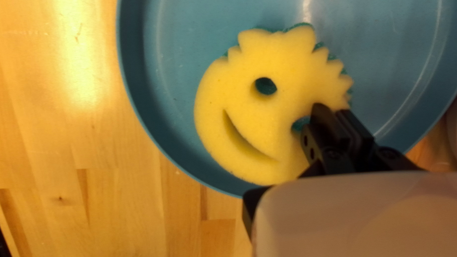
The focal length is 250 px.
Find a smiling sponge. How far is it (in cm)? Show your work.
Location: (276, 75)
Opposite edges: (217, 161), (322, 46)
Span in pixels = √((322 - 217)² + (161 - 46)²) = 156 px
Real span ≈ 9.4 cm
Distance from the camera = focal length · real span / span in pixels = 250 · 9.4 / 156 = 15.1 cm
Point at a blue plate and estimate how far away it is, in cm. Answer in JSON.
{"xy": [391, 37], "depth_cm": 19.3}
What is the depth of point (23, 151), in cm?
20.5
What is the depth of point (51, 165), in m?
0.211
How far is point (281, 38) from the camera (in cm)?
13.8
